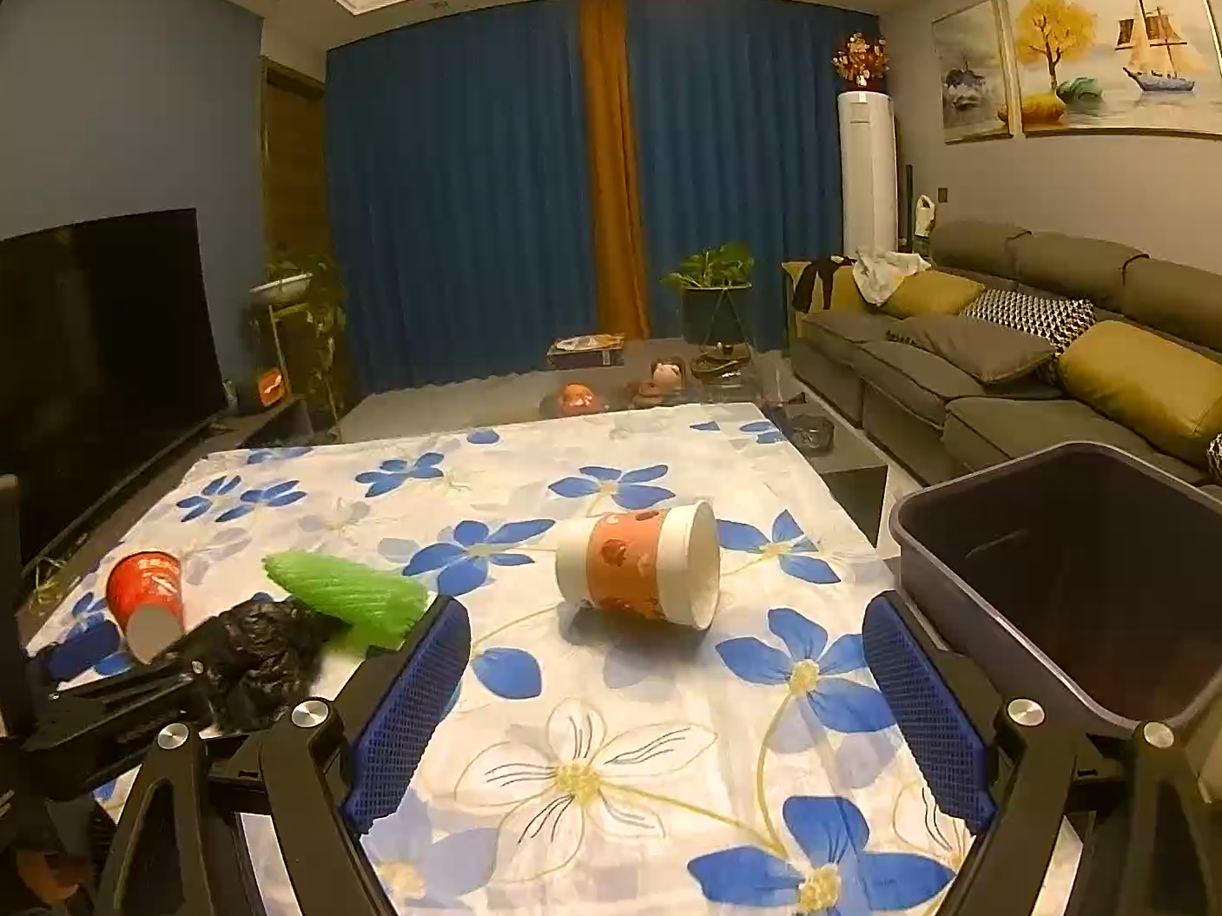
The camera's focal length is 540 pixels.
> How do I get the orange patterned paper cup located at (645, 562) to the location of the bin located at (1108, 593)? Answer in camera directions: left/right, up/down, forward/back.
37.6 cm right, 5.6 cm down, 4.6 cm forward
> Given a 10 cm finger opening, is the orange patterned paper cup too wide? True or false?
false
